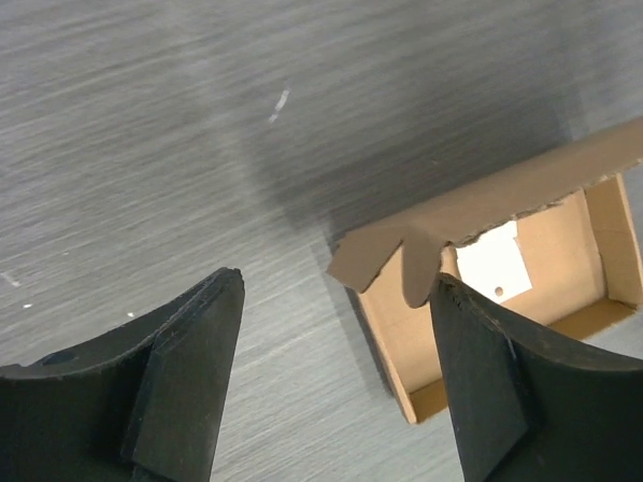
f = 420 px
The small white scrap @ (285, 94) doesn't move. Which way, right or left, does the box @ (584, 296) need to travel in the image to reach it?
left
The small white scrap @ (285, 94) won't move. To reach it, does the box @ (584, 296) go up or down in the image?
up
